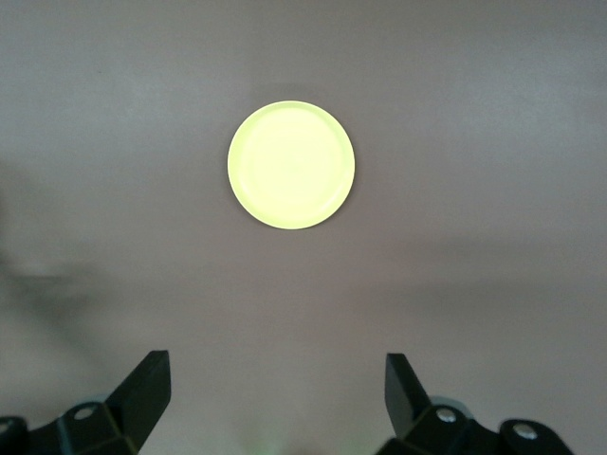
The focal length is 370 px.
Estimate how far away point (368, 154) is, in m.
0.54
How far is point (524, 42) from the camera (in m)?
0.51
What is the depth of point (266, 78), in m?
0.53
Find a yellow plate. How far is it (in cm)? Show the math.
Location: (291, 154)
Endpoints: (291, 100), (291, 228)
Span in pixels = 228 - 100 = 128 px
Real span ~ 18.5 cm
Distance from the camera = focal length * real span / span in pixels = 370 * 18.5 / 128 = 53.5 cm
